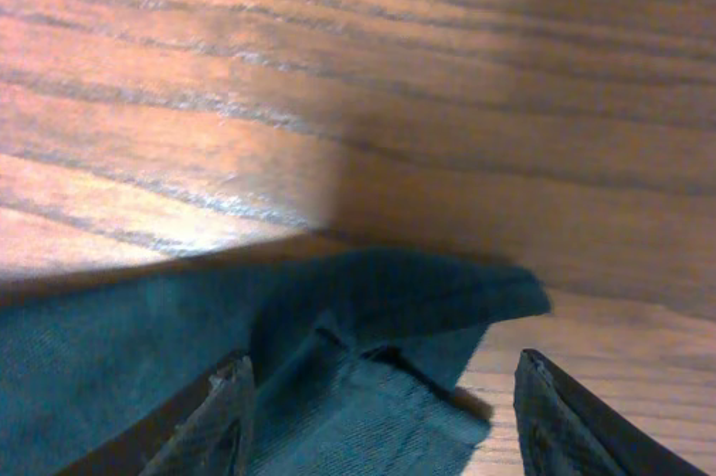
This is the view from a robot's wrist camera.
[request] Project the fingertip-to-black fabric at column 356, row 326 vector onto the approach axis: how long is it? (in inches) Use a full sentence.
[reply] Projected onto the approach axis, the distance from the fingertips to the black fabric at column 356, row 326 comes to 1.1 inches.
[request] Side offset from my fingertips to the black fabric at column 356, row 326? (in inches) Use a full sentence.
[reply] I need to move sideways to line up with the black fabric at column 356, row 326, and the move is 0.3 inches to the left.
